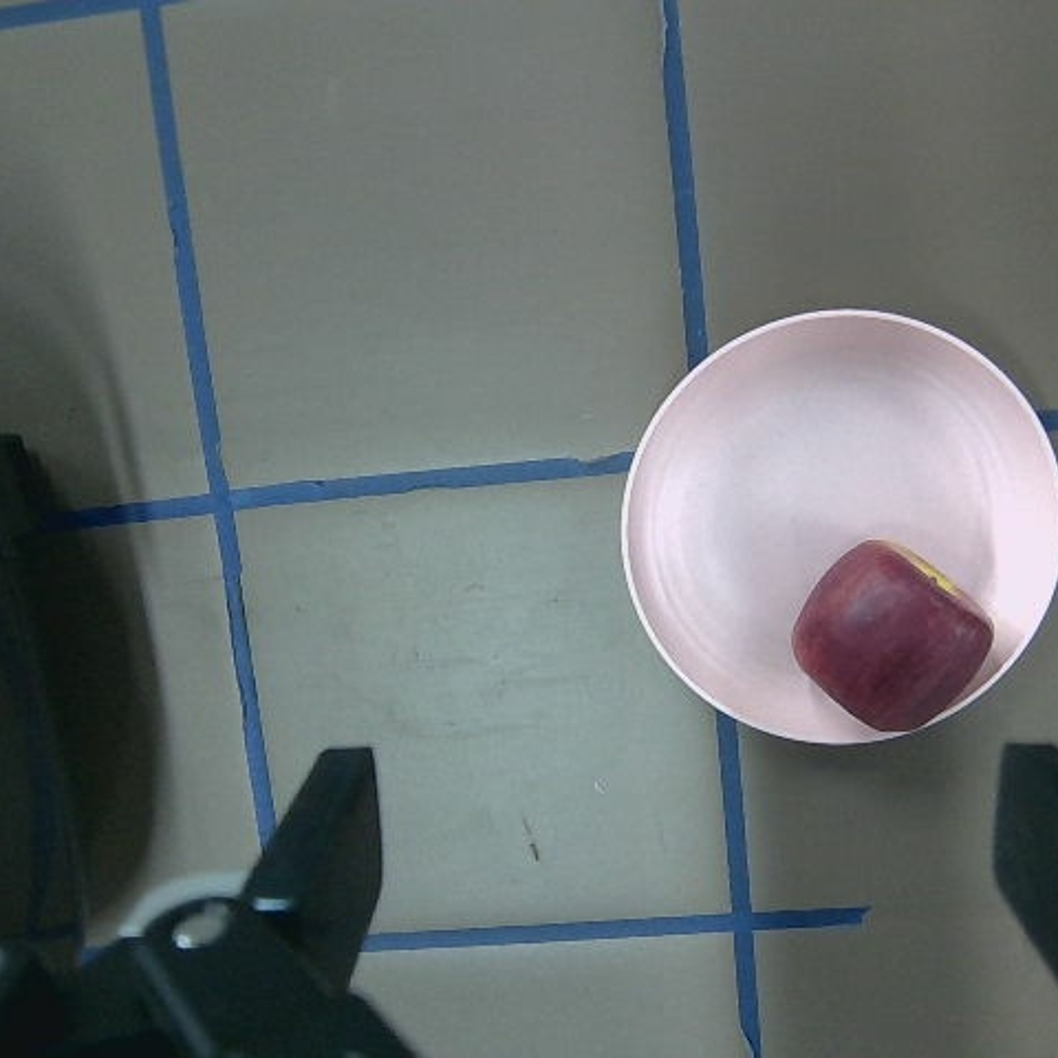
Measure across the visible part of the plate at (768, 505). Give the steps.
Physical size ≈ 19.4 cm
Edge pixels: (644, 626), (1042, 427)
Size in pixels = √((1042 - 644)² + (626 - 427)²) = 445 px
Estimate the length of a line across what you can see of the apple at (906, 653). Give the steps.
Physical size ≈ 7.3 cm
Edge pixels: (818, 580), (958, 695)
Size in pixels = √((958 - 818)² + (695 - 580)²) = 181 px
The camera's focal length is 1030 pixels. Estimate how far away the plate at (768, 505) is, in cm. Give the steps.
Distance from the camera = focal length × physical size / size in pixels = 1030 × 19.4 / 445 = 44.9 cm
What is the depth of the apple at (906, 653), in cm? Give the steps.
Distance from the camera = focal length × physical size / size in pixels = 1030 × 7.3 / 181 = 41.5 cm
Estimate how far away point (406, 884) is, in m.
0.526
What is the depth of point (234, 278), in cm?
48.6
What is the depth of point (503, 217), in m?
0.475
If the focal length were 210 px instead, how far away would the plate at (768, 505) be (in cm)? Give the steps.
Distance from the camera = focal length × physical size / size in pixels = 210 × 19.4 / 445 = 9.2 cm
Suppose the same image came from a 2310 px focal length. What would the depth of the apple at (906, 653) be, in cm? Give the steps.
Distance from the camera = focal length × physical size / size in pixels = 2310 × 7.3 / 181 = 93.2 cm
